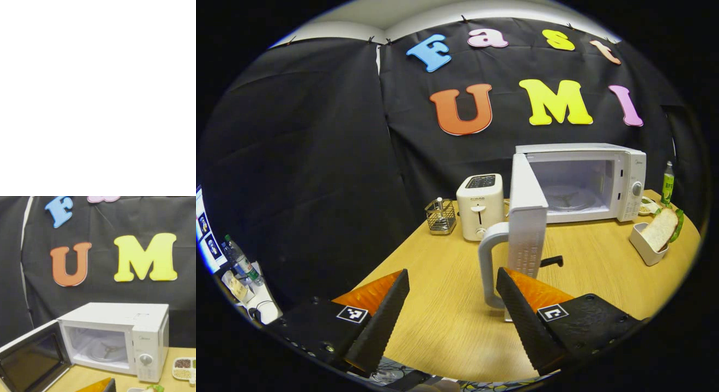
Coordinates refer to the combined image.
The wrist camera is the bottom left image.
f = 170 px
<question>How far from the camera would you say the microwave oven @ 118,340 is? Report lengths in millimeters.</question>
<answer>The camera is 678 millimeters from the microwave oven @ 118,340.</answer>
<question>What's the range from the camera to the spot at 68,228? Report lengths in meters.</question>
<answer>That's 1.052 meters.</answer>
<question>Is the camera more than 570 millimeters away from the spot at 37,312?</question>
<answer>Yep.</answer>
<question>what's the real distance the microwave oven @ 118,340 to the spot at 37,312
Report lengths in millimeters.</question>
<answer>approx 808 millimeters</answer>
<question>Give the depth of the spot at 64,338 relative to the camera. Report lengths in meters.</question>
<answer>Around 0.650 meters.</answer>
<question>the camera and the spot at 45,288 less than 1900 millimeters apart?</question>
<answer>Yep.</answer>
